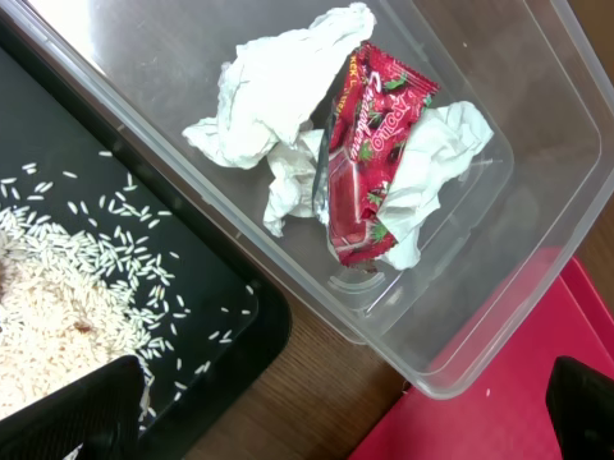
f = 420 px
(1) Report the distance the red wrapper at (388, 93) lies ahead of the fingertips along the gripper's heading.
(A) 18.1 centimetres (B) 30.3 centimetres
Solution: A
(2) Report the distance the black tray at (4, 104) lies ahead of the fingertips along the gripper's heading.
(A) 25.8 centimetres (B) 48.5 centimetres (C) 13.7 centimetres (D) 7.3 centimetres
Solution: C
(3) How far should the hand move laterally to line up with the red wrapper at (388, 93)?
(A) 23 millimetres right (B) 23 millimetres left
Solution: A
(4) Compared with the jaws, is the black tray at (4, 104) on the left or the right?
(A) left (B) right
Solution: A
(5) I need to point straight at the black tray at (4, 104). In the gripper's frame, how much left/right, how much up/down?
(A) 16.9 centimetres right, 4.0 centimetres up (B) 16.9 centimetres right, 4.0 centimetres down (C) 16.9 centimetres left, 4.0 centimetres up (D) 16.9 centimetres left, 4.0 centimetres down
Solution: C
